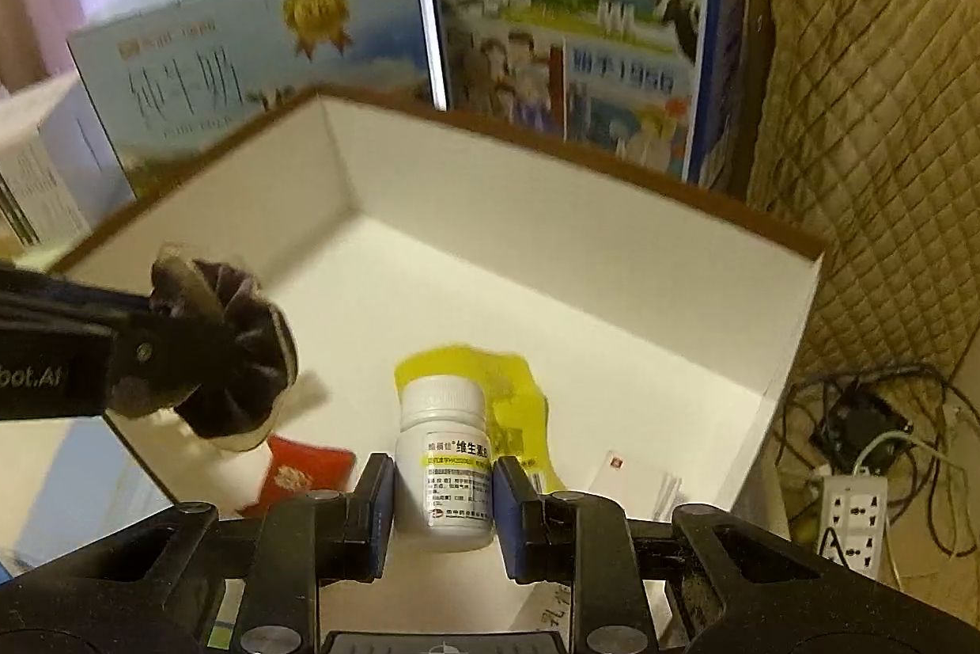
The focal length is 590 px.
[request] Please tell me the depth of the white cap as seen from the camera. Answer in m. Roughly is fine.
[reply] It's 0.15 meters away.
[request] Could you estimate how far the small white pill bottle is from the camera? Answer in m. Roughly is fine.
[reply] Roughly 0.14 meters.
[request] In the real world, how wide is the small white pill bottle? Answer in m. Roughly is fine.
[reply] That'd be about 0.02 meters.
